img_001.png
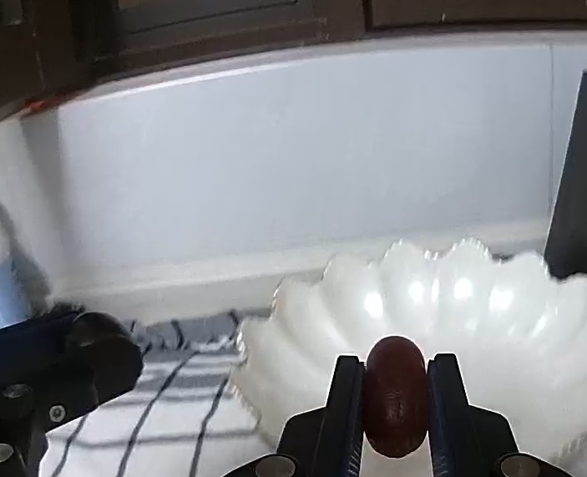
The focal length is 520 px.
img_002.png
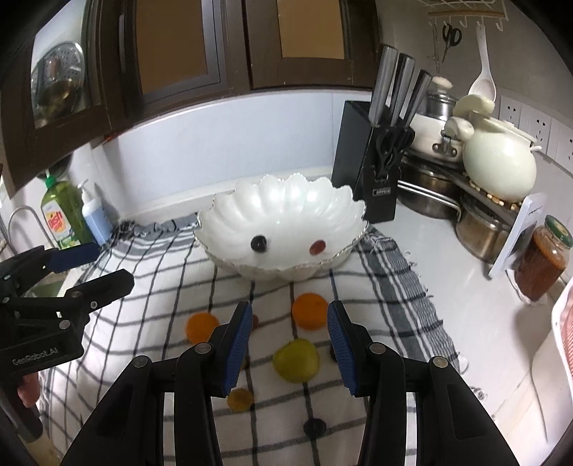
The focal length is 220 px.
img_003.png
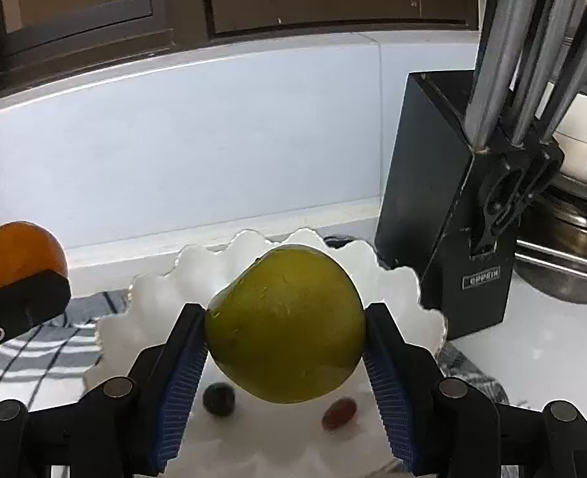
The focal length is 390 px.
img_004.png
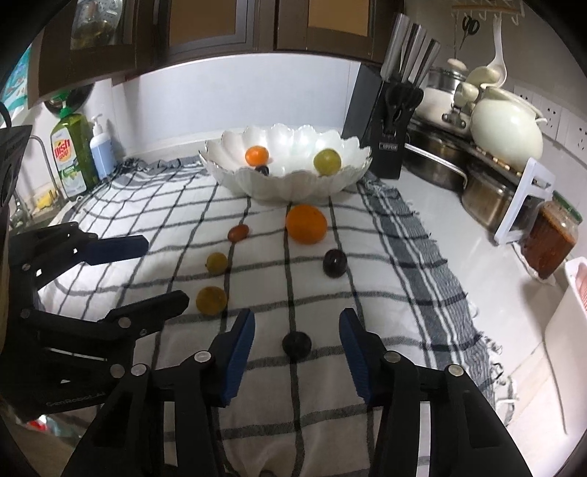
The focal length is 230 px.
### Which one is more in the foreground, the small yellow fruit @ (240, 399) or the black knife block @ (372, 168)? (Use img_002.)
the small yellow fruit

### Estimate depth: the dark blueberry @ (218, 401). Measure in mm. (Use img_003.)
approx. 290 mm

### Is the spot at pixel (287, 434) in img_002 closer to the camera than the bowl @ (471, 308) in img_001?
yes

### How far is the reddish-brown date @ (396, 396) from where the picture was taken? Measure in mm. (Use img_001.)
approx. 112 mm

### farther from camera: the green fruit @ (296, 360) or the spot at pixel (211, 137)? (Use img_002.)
the spot at pixel (211, 137)

